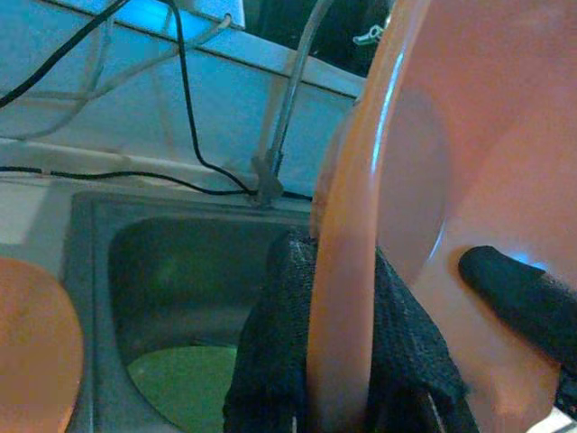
Quick one: depth of the green plate @ (180, 388)? (in millimeters) Use a full sentence. Along the camera's viewing axis, the green plate @ (180, 388) is 423 mm out.
Looking at this photo, is pixel (210, 24) or pixel (280, 403) farther from where the picture was taken? Use a full sentence. When pixel (210, 24) and pixel (280, 403) are compared by camera distance, the farther is pixel (210, 24).
Of the two, pixel (467, 151) and pixel (5, 177), which is closest to the camera? Use a full sentence. Pixel (467, 151) and pixel (5, 177) differ in depth, and the closer of them is pixel (467, 151).
Where along the depth axis is pixel (446, 297), counting from the camera? (in millimeters) Use a full sentence. The distance from the camera to pixel (446, 297) comes out to 158 mm.
depth from camera for pixel (163, 188)
(in millimeters) Use a full sentence. Judging by eye, pixel (163, 188) is 525 mm from the camera.
distance from camera to pixel (519, 385)? (in millimeters) Use a full sentence. The camera sees pixel (519, 385) at a depth of 151 mm.
If you stretched a string from pixel (163, 188) straight to the green plate @ (180, 388), how long would it be? (in millimeters) Use a full sentence. Pixel (163, 188) and the green plate @ (180, 388) sit about 265 mm from each other.
